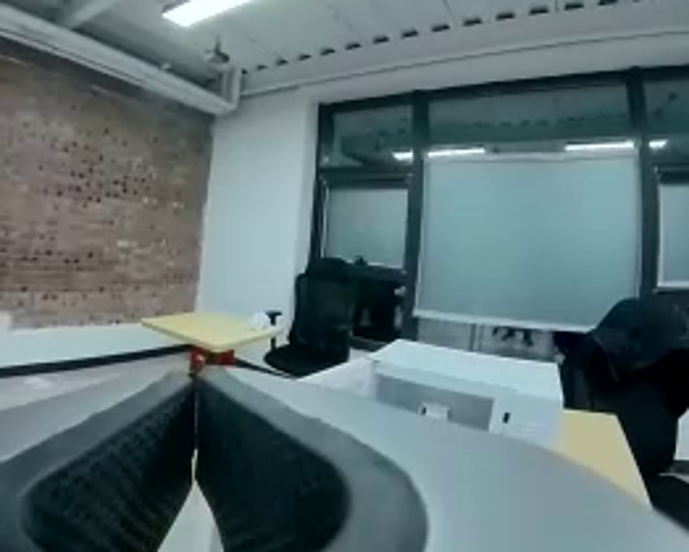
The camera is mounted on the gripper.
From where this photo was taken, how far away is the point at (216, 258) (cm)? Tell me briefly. Measured from the camera, the point at (216, 258) is 406.0 centimetres away.
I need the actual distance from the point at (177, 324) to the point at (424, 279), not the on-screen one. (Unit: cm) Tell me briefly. The Euclidean distance from the point at (177, 324) to the point at (424, 279) measures 217.7 centimetres.
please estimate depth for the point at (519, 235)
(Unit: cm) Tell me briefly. The point at (519, 235) has a depth from the camera of 335.3 centimetres.
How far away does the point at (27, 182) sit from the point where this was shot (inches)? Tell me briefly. From the lens, the point at (27, 182) is about 89.1 inches away.
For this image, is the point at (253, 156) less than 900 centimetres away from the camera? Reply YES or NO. YES
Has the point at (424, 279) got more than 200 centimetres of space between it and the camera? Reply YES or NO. YES
